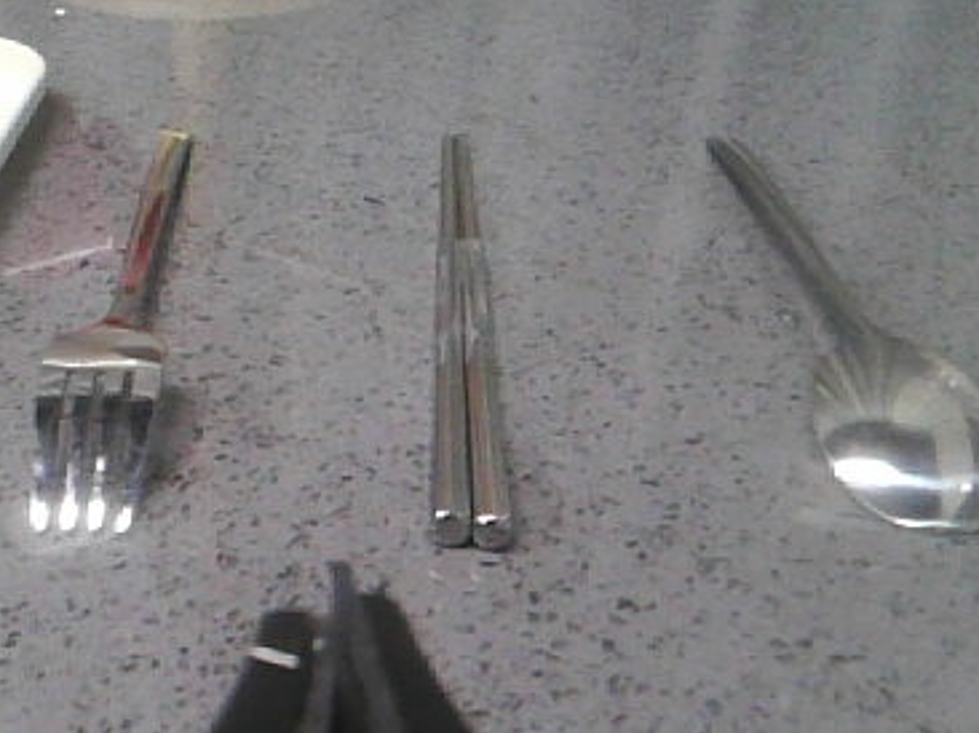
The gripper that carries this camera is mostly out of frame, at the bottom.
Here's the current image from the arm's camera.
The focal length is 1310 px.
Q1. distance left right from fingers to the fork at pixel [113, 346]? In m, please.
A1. Something like 0.043 metres left.

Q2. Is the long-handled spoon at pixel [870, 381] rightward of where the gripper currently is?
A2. yes

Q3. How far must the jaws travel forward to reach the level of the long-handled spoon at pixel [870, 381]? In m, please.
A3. 0.166 metres in the pointing direction.

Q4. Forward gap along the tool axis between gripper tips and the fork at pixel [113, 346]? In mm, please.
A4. 143 millimetres along the approach axis.

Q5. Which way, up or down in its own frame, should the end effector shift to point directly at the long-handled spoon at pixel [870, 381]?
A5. Shift down.

